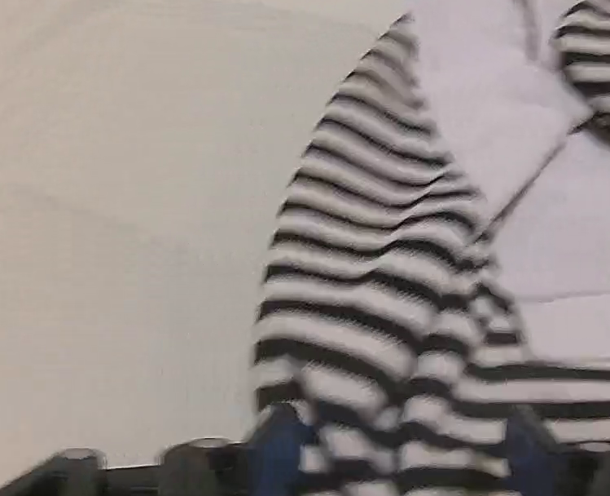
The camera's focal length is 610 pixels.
The blue-and-cream bedspread at column 17, row 91: less than 0.2 m from camera? Answer: No
Does the spot at column 305, row 88 or the spot at column 22, row 354 sit farther from the camera? Answer in a sentence. Answer: Comparing how far the spot at column 305, row 88 and the spot at column 22, row 354 are from the camera, the farther is the spot at column 305, row 88.
How far does the spot at column 370, row 30 lie from the point of view of this shot? Roughly is fine. Answer in a sentence. Answer: From where the picture was taken, the spot at column 370, row 30 is about 0.30 m away.
Find the distance between the spot at column 305, row 88 and the blue-and-cream bedspread at column 17, row 91. Roughly is fine. Answer in a sentence. Answer: The spot at column 305, row 88 and the blue-and-cream bedspread at column 17, row 91 are 0.14 m apart.
How far is the spot at column 580, row 429 from me, looking through this camera? Roughly is fine. Answer in a sentence. Answer: In camera coordinates, the spot at column 580, row 429 has a depth of 0.20 m.
Tell me how far into the scene the spot at column 108, row 119 sits, measured from the camera. Roughly is fine. Answer in a sentence. Answer: The spot at column 108, row 119 lies at roughly 0.27 m from the camera.
Depth estimate for the spot at column 557, row 263, please. Roughly is fine. Answer in a sentence. Answer: The spot at column 557, row 263 appears at a camera distance of 0.23 m.
What's the z-distance of the spot at column 488, row 222 from the camera? Roughly is fine. Answer in a sentence. Answer: The spot at column 488, row 222 has a depth from the camera of 0.23 m.
